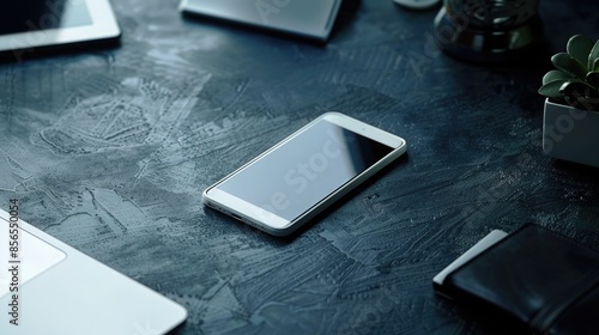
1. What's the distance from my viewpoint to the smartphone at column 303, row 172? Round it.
Approximately 95 centimeters.
